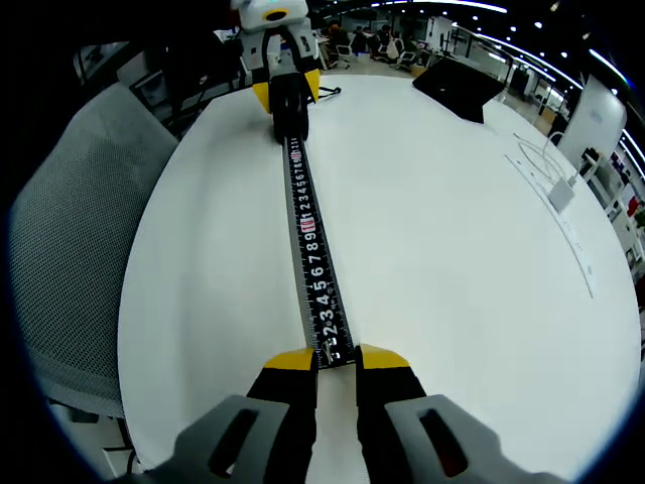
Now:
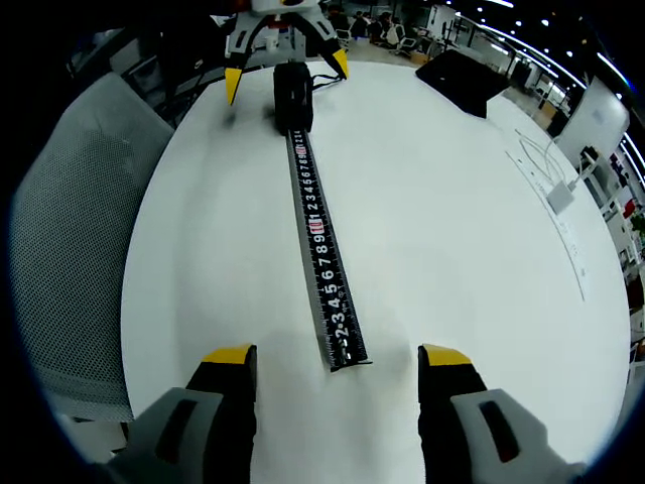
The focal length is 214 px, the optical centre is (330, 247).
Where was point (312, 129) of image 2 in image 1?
[309, 137]
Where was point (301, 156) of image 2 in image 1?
[296, 161]
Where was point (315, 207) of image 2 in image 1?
[308, 206]
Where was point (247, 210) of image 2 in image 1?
[244, 213]
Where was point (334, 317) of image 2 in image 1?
[322, 314]
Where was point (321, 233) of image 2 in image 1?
[313, 231]
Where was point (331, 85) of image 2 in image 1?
[329, 97]
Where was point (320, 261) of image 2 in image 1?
[311, 258]
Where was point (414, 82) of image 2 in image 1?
[411, 91]
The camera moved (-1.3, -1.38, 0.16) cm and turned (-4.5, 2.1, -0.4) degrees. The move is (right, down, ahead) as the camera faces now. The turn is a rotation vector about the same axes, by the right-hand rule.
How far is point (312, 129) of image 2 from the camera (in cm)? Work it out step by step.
In image 1: (309, 137)
Lens distortion: too large to triangulate
Depth ≈ 24.3 cm
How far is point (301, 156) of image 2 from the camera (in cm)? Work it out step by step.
In image 1: (296, 161)
Lens distortion: too large to triangulate
Depth ≈ 20.1 cm
